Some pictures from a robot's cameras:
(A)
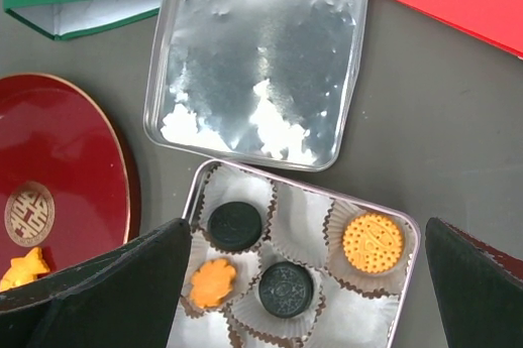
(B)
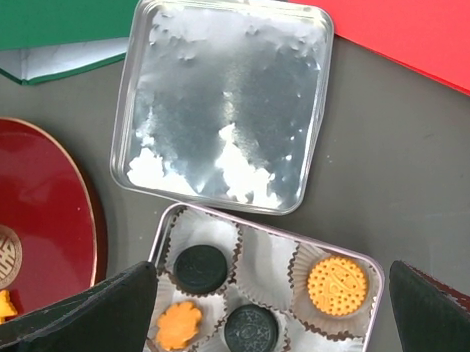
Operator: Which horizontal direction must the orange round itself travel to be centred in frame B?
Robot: left
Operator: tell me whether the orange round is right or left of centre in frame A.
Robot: right
